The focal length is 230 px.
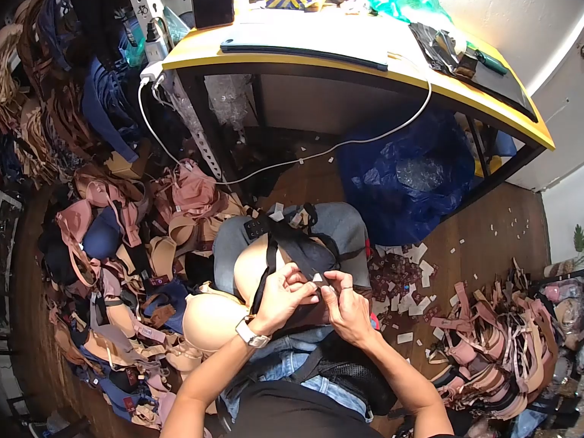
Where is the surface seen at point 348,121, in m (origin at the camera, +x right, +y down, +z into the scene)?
(0.212, -0.371, 0.819)

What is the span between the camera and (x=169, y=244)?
691 millimetres

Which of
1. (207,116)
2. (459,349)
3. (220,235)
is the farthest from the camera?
(459,349)

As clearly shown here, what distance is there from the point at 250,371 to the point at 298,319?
147mm

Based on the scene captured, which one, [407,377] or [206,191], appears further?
[206,191]

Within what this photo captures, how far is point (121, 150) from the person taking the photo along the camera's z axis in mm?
528

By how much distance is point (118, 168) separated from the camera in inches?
23.65

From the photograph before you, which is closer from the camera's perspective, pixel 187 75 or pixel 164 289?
pixel 187 75

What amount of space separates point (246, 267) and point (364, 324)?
239mm

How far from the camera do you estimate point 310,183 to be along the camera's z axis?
0.956 metres

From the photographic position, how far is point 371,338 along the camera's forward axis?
0.320 metres

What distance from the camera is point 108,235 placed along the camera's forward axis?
0.582 meters

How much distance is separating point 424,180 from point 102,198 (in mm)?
1125

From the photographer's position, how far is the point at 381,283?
796 millimetres

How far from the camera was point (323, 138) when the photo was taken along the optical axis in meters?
1.011

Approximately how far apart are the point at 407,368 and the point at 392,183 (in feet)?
1.391

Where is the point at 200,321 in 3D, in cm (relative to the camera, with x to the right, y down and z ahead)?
(-17.3, 19.1, 38.1)

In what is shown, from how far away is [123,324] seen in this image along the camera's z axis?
55.7 cm

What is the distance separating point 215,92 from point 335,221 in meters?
0.388

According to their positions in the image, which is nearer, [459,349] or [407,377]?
[407,377]

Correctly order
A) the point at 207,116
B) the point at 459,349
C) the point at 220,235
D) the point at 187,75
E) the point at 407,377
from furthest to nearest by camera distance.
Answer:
the point at 459,349 → the point at 220,235 → the point at 207,116 → the point at 187,75 → the point at 407,377

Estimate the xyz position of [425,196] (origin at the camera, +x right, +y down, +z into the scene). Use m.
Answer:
(0.357, -0.059, 0.548)

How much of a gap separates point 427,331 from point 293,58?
1.000 meters
